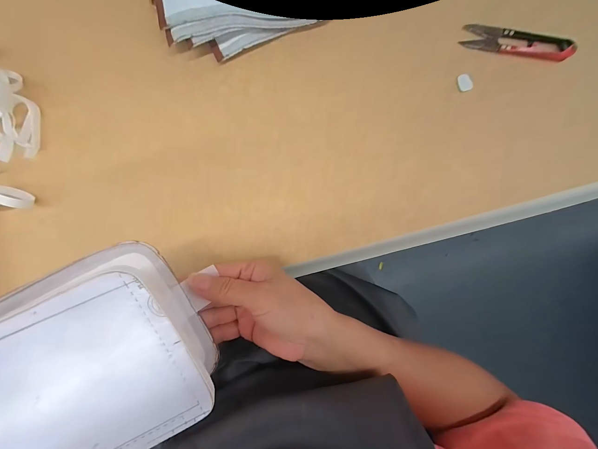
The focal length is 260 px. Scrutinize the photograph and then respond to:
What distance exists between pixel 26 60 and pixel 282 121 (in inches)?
12.03

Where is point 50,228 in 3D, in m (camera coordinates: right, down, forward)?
(-0.286, 0.005, 0.299)

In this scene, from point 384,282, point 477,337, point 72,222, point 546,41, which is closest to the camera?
point 546,41

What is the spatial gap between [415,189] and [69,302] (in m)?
0.295

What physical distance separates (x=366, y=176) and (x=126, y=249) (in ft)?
0.759

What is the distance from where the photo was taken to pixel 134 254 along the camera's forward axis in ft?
0.653

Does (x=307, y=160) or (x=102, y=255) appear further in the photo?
(x=307, y=160)

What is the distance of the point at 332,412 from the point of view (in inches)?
7.92

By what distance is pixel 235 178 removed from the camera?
28.9 cm

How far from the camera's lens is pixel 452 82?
26.6cm

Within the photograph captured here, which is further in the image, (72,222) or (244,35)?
(72,222)

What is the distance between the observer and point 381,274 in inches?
39.92

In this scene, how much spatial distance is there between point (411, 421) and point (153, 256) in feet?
0.732

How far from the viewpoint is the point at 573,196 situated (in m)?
0.288

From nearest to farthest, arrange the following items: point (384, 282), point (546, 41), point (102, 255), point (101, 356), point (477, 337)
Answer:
point (101, 356) < point (102, 255) < point (546, 41) < point (384, 282) < point (477, 337)

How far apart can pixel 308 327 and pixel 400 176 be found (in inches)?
7.11

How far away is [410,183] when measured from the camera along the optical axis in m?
0.276

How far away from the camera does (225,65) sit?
0.280 metres

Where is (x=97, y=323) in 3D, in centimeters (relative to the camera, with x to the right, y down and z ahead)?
(-11.7, 5.8, 15.1)

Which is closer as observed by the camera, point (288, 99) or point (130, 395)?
point (130, 395)

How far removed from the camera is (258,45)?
0.911 ft

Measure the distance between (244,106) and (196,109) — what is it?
0.053 meters

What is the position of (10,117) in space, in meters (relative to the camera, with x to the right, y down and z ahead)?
(-0.311, -0.115, 0.279)
